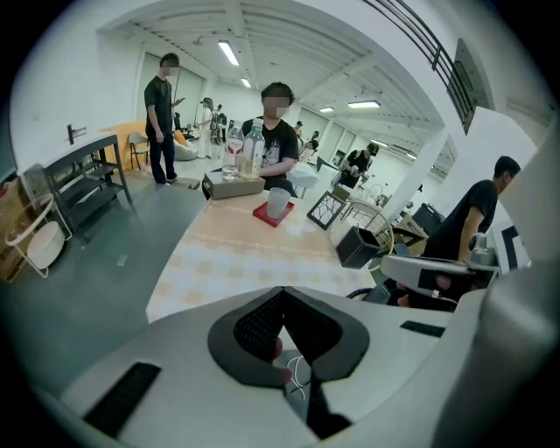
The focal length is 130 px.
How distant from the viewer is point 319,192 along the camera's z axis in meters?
3.634

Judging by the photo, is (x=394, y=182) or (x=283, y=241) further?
(x=394, y=182)

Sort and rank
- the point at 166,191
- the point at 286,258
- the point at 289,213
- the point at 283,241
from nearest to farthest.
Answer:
the point at 286,258 < the point at 283,241 < the point at 289,213 < the point at 166,191

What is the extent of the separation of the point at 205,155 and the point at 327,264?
390.7cm

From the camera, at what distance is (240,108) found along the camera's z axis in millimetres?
3761

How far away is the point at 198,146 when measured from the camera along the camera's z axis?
286.0 cm

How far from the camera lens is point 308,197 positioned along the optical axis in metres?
3.084

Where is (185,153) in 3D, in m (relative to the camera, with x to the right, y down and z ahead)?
(-2.194, -1.596, 2.439)

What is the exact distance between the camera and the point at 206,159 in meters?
2.933

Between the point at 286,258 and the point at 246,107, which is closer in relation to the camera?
the point at 286,258

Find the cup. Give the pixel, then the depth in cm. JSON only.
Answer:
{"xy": [278, 202], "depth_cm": 44.9}

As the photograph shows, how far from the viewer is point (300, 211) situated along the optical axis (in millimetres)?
599

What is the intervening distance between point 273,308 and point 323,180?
15.229 feet

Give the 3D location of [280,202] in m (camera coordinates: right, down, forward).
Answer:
(-0.001, -0.070, 0.450)

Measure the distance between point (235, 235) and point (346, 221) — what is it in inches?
15.00

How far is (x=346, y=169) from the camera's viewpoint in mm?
1938

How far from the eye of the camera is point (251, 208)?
50.1cm

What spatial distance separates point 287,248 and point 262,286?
14.6cm
